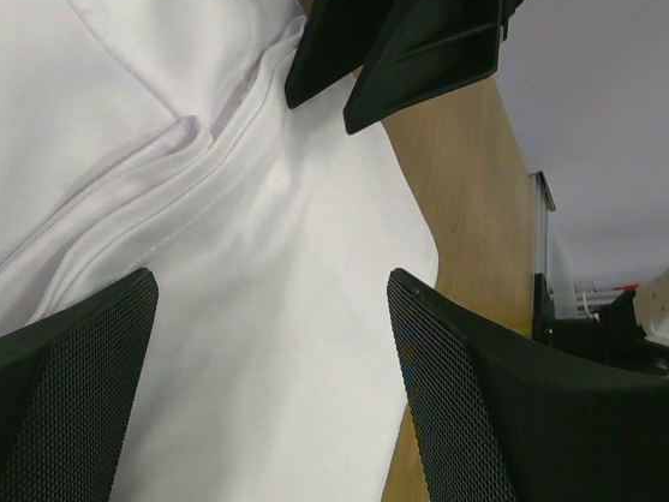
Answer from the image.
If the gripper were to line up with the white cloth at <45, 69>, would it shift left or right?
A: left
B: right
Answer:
A
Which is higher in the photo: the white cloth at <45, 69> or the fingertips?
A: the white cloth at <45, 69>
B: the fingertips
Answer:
A
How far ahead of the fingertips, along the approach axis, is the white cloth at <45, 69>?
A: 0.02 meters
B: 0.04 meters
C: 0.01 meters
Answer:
B
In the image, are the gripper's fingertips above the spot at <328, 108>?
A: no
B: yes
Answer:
A
